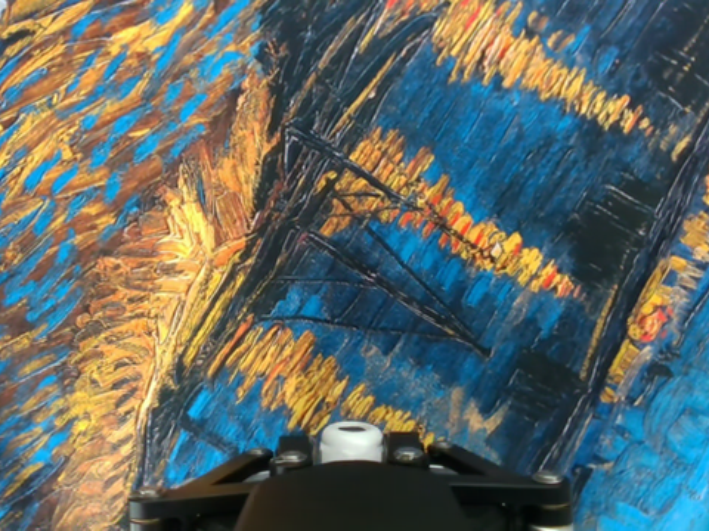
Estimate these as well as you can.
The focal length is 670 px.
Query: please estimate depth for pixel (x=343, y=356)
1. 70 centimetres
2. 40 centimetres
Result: 2.
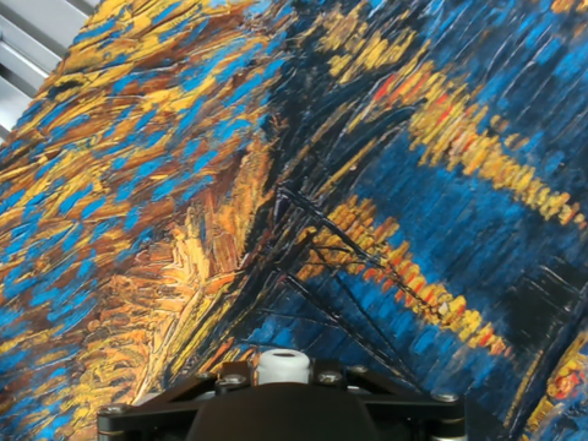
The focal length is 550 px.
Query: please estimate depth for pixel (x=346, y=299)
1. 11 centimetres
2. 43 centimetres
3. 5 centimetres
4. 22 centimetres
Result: 2.
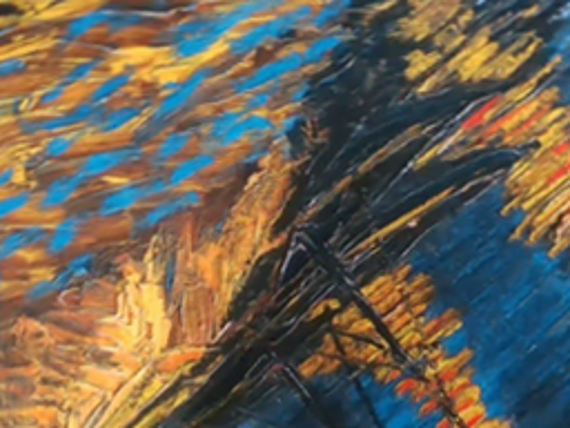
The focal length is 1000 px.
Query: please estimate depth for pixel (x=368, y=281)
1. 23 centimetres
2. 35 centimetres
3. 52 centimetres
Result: 3.
